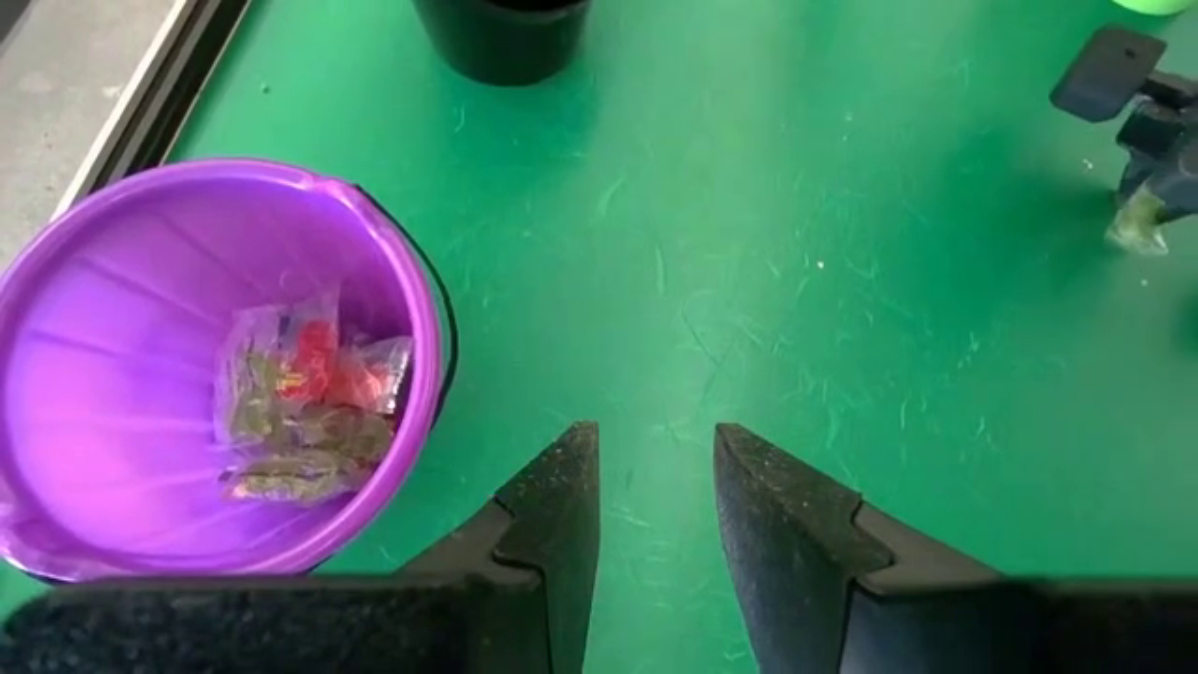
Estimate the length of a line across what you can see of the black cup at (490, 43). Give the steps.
Real size ≈ 9.2 cm
Opposite edges: (433, 43), (577, 43)
Size in the image = 577 - 433 = 144 px
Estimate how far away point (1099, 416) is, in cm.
39.5
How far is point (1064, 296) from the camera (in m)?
0.410
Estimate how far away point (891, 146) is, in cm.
42.4
